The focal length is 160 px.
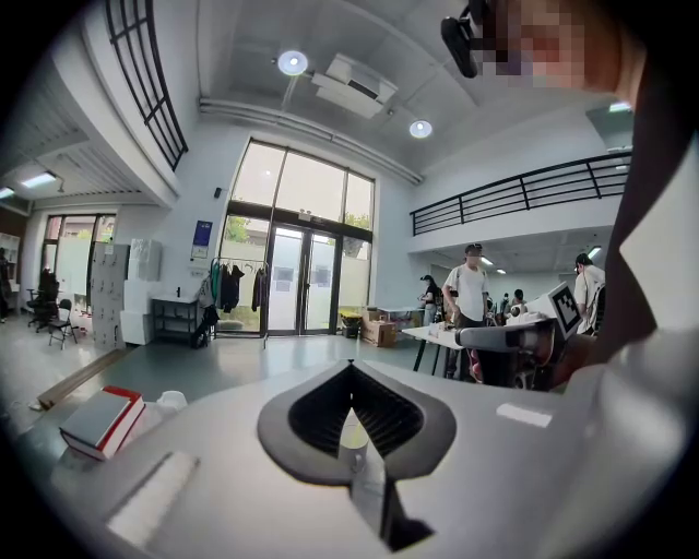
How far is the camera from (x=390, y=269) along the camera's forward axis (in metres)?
4.301

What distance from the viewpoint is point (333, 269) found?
3.829 metres

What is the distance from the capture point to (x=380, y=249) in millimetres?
4173

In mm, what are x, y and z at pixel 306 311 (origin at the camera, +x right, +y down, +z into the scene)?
(-931, 740, 3501)

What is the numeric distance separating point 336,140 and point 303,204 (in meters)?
1.825

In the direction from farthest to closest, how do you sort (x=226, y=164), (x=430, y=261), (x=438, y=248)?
(x=430, y=261), (x=438, y=248), (x=226, y=164)

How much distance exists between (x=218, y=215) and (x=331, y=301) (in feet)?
9.566

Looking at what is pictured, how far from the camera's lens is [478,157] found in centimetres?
287.5

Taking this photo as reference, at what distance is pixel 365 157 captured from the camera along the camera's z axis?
148.94 inches

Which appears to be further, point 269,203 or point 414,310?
point 414,310

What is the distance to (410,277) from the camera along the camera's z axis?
463.7 cm

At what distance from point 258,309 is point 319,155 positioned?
3957mm

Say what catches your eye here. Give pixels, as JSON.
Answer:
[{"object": "book", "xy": [102, 420]}]

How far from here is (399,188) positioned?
179.90 inches

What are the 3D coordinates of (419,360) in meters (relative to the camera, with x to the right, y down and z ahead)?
(0.786, 0.920, 1.630)

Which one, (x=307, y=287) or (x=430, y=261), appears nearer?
(x=307, y=287)

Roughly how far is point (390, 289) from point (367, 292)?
24.33 inches

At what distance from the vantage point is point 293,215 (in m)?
3.359
